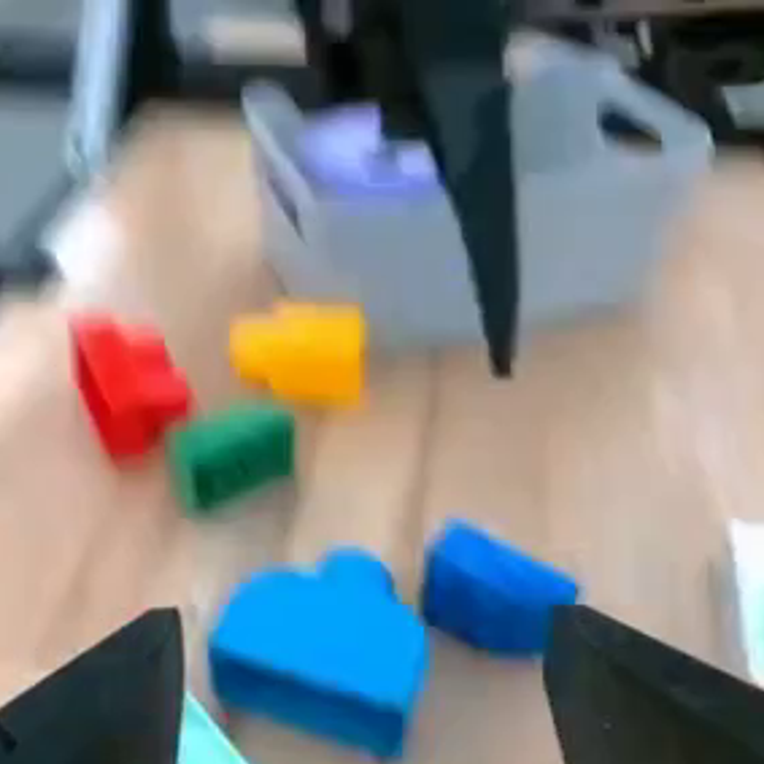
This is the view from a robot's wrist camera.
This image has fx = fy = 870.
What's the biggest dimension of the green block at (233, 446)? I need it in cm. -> 5.0 cm
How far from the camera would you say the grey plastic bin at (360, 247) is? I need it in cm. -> 36.9 cm
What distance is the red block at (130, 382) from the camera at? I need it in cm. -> 35.5 cm
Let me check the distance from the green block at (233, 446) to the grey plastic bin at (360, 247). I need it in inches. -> 4.2 in
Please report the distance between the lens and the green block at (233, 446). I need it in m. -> 0.334 m
